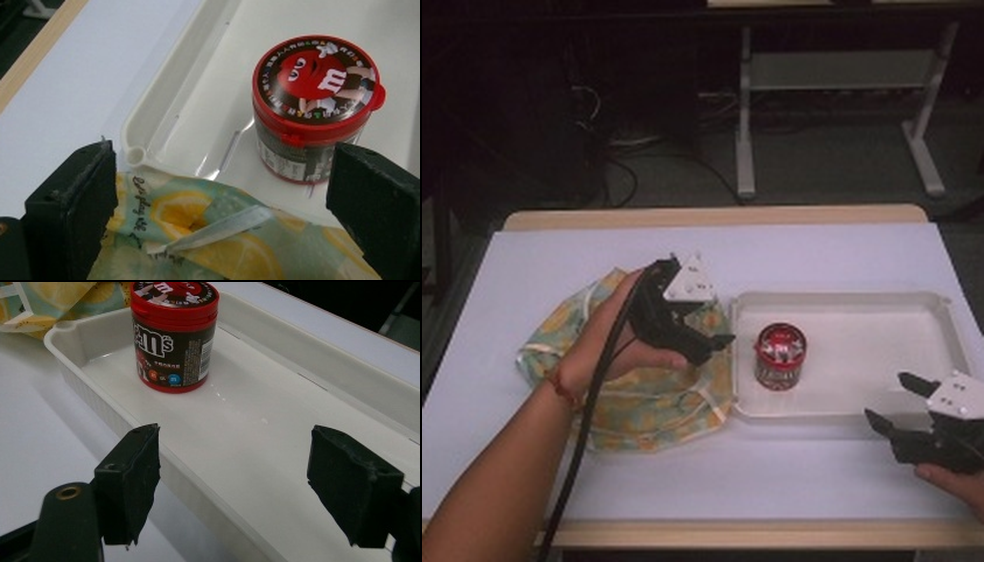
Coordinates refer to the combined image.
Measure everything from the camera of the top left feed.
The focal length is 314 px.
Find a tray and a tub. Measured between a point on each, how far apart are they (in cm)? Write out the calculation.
Tray: at (199, 91), depth ≈ 28.4 cm
Tub: at (313, 104), depth ≈ 15.8 cm
Gap across the image ≈ 6.2 cm
Depth gap = 28.4 - 15.8 = 12.6 cm
Distance = √(gap across the image² + depth gap²) = √(6.2² + 12.6²) = 14.0 cm
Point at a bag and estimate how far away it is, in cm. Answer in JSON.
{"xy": [214, 253], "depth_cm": 13.8}
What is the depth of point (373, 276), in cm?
10.5
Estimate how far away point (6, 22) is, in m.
1.760
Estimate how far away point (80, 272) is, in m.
0.072
